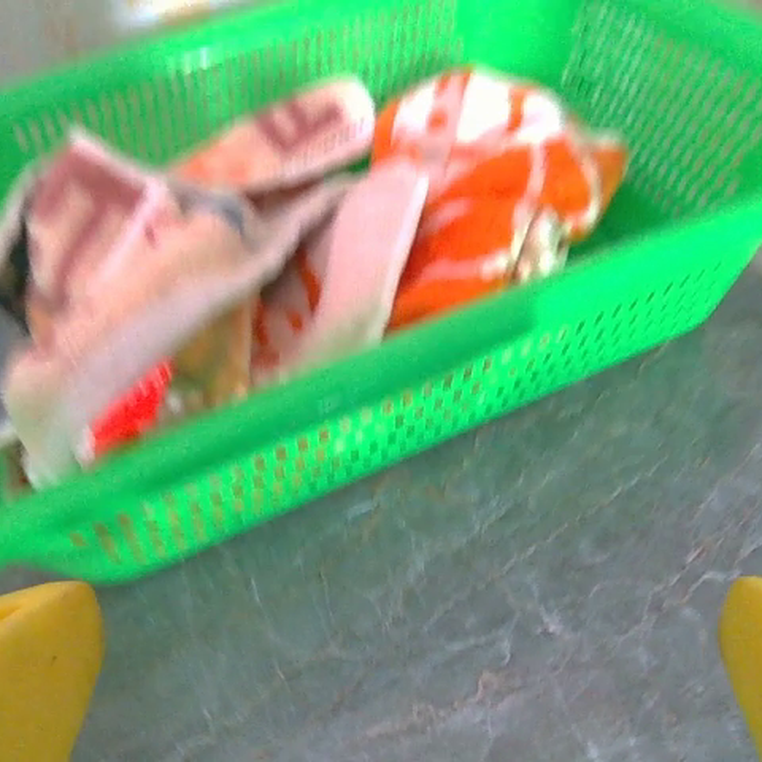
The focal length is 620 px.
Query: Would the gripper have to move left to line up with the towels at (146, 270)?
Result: yes
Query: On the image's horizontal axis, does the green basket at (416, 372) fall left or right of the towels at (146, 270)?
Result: right
